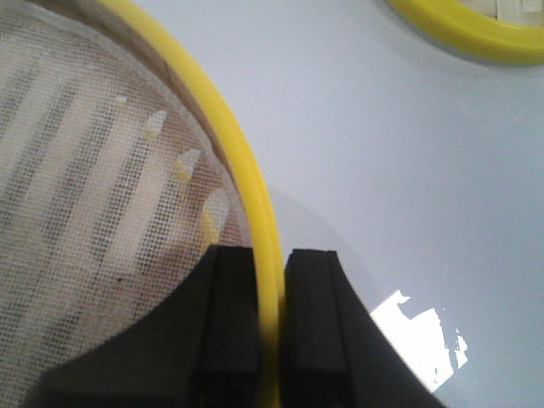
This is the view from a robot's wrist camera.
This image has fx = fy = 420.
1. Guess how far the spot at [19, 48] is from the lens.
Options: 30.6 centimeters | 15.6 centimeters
15.6 centimeters
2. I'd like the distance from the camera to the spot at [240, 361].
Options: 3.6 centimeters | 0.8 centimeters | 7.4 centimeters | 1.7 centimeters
7.4 centimeters
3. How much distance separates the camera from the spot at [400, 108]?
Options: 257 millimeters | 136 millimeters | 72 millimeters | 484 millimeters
257 millimeters
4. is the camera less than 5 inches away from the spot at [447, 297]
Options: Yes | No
No
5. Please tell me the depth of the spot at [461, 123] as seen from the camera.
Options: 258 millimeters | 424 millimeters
258 millimeters
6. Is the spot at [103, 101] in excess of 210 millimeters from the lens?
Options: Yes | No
No
